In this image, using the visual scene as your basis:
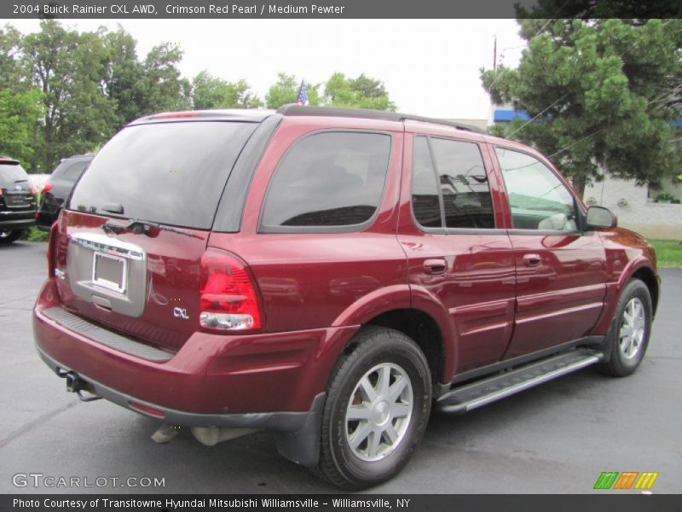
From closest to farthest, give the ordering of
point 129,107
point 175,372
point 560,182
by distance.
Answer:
point 175,372 < point 560,182 < point 129,107

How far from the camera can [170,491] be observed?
10.0 feet

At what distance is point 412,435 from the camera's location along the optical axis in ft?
10.8

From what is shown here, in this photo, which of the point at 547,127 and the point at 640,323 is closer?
the point at 640,323

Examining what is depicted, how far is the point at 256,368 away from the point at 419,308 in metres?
0.98

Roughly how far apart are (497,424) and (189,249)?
2444mm

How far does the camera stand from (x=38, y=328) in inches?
131

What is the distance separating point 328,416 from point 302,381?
238 mm

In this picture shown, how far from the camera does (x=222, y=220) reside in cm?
267

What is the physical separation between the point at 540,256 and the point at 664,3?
1094cm

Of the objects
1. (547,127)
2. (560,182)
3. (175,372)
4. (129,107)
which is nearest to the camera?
(175,372)

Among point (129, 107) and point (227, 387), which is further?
point (129, 107)

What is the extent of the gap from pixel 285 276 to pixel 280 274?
0.07 ft

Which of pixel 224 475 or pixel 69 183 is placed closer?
pixel 224 475

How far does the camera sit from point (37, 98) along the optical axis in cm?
2303

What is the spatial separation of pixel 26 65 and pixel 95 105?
159 inches

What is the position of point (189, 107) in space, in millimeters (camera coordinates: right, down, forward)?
(-11196, -10943, 45312)

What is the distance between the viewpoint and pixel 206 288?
2.60 m

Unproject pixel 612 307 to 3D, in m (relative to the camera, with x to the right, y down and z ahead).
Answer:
(2.11, 0.40, 4.77)

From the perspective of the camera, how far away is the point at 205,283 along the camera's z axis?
261 cm

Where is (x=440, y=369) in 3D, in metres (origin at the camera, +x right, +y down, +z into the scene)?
(0.56, 0.64, 3.45)

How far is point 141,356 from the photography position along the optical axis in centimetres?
272

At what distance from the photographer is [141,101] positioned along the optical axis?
4178 cm
